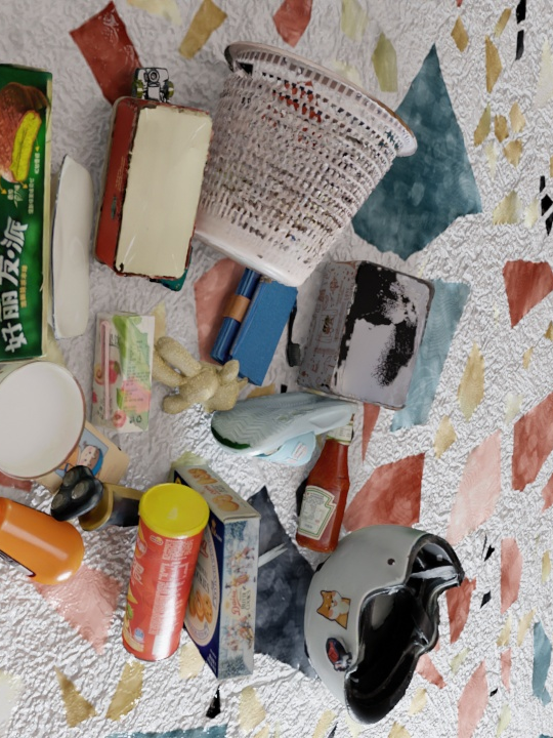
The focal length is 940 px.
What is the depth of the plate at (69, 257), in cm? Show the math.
Endpoints: (76, 161), (67, 338)
Real size ≈ 16.4 cm
Size in the image = √((76 − 67)² + (338 − 161)²) = 177 px
Distance = focal length × real size ÷ size in the image = 940 × 16.4 ÷ 177 = 87.1 cm
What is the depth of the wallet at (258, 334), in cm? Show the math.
Endpoints: (278, 282), (239, 377)
Real size ≈ 12.2 cm
Size in the image = √((278 − 239)² + (377 − 282)²) = 103 px
Distance = focal length × real size ÷ size in the image = 940 × 12.2 ÷ 103 = 111.3 cm
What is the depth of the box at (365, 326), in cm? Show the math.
Endpoints: (382, 265), (349, 400)
Real size ≈ 18.7 cm
Size in the image = √((382 − 349)² + (400 − 265)²) = 139 px
Distance = focal length × real size ÷ size in the image = 940 × 18.7 ÷ 139 = 126.5 cm
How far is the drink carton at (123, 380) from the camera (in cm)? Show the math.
Endpoints: (127, 313), (118, 433)
Real size ≈ 12.5 cm
Size in the image = √((127 − 118)² + (433 − 313)²) = 120 px
Distance = focal length × real size ÷ size in the image = 940 × 12.5 ÷ 120 = 97.9 cm
